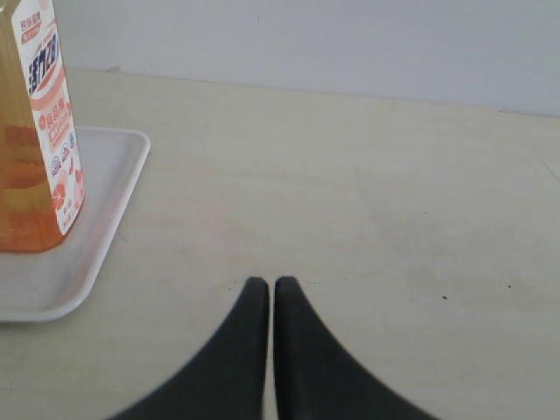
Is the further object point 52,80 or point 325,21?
point 325,21

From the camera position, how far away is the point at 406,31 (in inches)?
24.62

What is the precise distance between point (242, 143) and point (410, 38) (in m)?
0.304

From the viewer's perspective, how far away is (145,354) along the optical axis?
288 millimetres

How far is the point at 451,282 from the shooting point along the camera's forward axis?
1.210 feet

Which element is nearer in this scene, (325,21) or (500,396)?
(500,396)

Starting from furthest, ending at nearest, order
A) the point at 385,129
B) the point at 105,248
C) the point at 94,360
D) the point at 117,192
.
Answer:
1. the point at 385,129
2. the point at 117,192
3. the point at 105,248
4. the point at 94,360

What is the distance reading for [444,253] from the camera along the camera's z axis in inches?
15.68

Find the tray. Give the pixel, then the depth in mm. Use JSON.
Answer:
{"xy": [96, 210], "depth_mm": 398}

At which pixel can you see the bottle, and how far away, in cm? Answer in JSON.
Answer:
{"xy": [35, 130], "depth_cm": 30.1}

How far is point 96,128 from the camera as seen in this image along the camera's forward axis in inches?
20.31

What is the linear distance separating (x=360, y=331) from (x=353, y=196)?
172 mm

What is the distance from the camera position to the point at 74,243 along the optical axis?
1.189 feet

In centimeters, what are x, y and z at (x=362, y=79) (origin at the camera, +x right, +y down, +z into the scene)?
(12.8, -17.9, 66.9)

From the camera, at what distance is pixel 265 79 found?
66.7 cm

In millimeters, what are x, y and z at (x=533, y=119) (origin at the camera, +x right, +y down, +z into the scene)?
(392, -117, 674)

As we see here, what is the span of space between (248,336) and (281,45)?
0.605 metres

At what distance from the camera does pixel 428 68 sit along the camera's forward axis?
0.658m

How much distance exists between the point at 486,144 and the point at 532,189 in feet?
0.347
